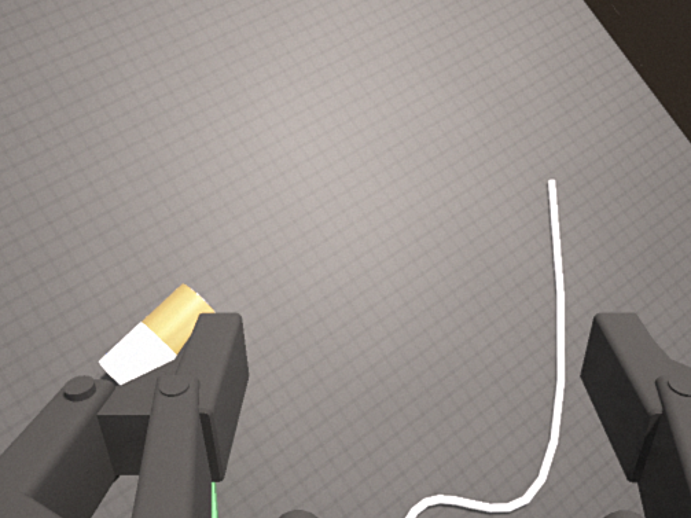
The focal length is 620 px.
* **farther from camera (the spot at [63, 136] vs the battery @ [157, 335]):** the spot at [63, 136]
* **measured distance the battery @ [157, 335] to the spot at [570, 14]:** 316 mm
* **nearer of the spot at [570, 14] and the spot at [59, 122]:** the spot at [59, 122]
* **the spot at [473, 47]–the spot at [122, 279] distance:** 240 mm
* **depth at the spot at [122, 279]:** 300 mm
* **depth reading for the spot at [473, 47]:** 371 mm
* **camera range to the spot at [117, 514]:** 273 mm
